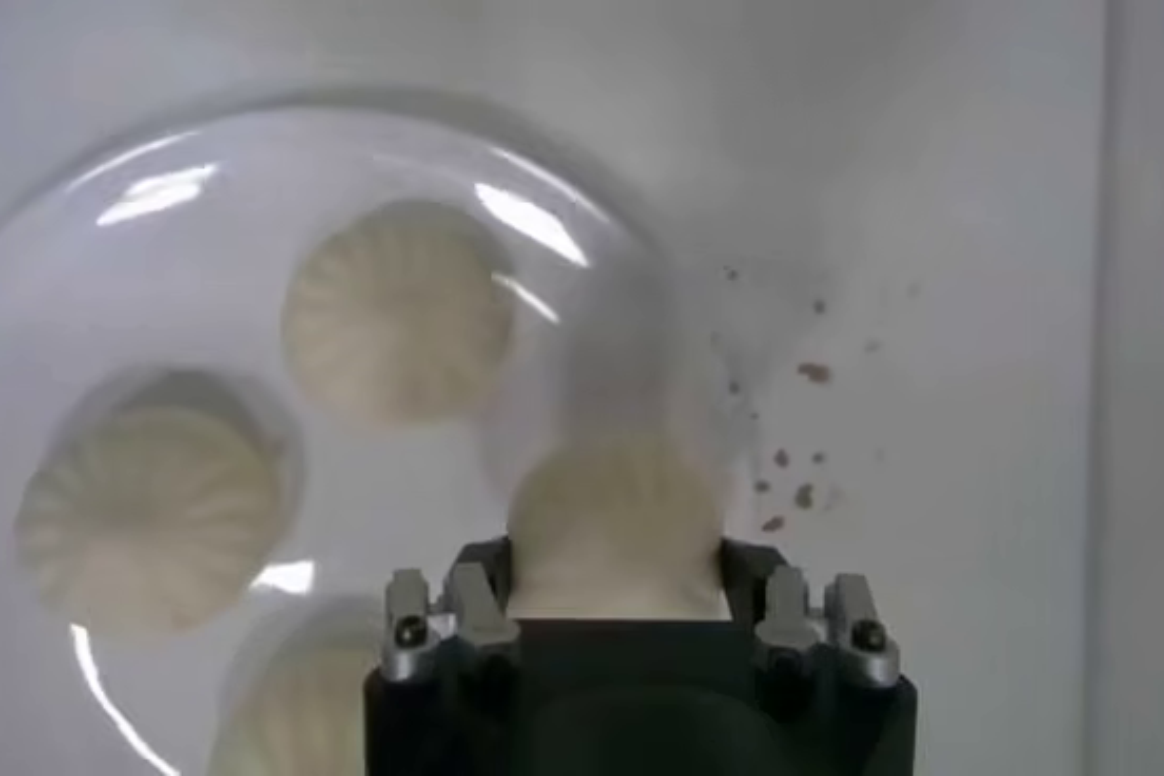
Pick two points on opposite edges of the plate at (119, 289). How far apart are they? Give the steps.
Real span ≈ 21.0 cm
Opposite edges: (117, 152), (351, 618)
Span in pixels = √((351 - 117)² + (618 - 152)²) = 521 px
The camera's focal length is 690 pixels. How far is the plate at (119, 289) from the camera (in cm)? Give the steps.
Distance = focal length · real span / span in pixels = 690 · 21.0 / 521 = 27.8 cm
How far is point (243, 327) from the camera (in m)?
0.277
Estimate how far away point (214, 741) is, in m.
0.275
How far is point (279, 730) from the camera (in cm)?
26.6
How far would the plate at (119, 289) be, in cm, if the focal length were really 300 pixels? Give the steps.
Distance = focal length · real span / span in pixels = 300 · 21.0 / 521 = 12.1 cm
